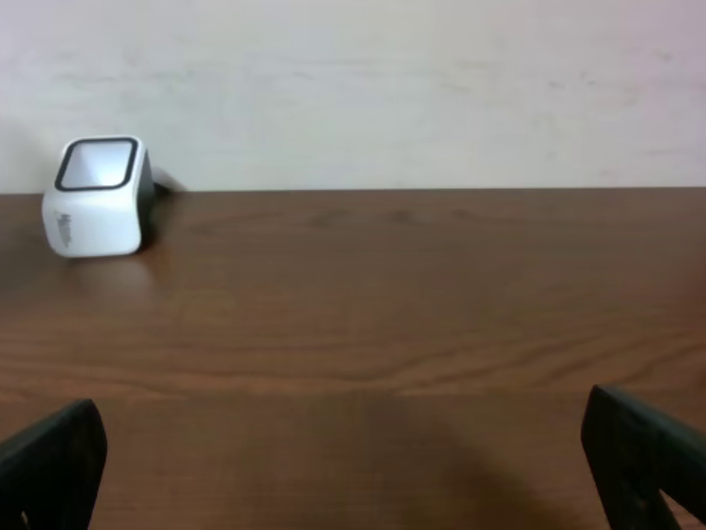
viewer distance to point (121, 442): 0.28 m
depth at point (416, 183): 0.62 m
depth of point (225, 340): 0.36 m
